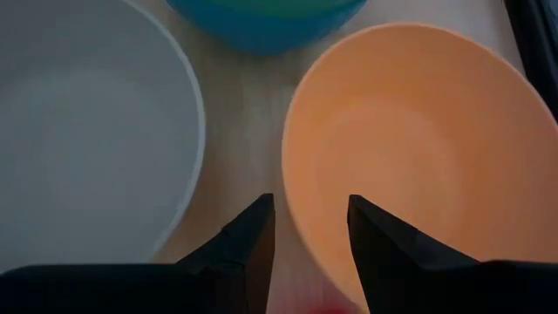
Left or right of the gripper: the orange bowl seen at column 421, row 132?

right

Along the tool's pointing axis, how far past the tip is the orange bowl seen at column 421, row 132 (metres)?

0.118 m

